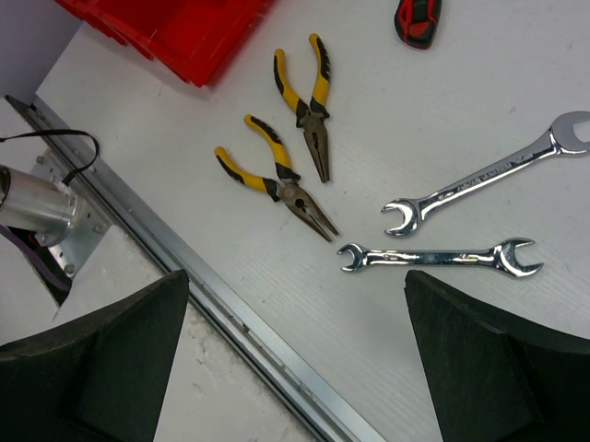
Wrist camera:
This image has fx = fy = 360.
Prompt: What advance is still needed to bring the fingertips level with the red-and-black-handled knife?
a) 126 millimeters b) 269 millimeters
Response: b

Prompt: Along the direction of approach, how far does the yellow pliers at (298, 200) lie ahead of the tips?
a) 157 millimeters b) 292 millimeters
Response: a

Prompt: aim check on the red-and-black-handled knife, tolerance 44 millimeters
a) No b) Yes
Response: a

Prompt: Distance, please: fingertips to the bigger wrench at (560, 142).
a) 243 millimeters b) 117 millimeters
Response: a

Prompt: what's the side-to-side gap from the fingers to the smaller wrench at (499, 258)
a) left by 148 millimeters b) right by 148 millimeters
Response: b

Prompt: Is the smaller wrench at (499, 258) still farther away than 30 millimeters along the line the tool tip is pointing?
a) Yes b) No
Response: a

